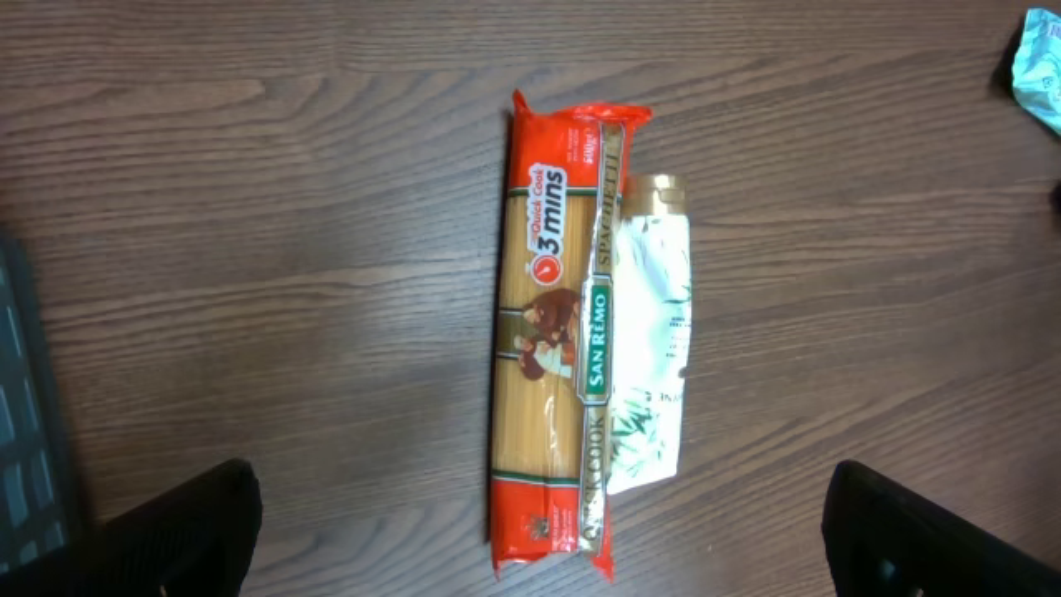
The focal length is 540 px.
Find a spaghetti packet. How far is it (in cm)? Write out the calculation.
Position in the image: (569, 156)
Edge pixels: (543, 555), (582, 104)
Size in pixels = sqrt((582 - 543)^2 + (555 - 104)^2) = 453 px
Physical size: about 28.6 cm
Distance = focal length * physical size / size in pixels = 540 * 28.6 / 453 = 34.1 cm
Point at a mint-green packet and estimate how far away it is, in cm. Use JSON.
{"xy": [1036, 63], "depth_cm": 45.4}
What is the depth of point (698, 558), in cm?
40.2
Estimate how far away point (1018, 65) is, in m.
0.46
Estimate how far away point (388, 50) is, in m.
0.35
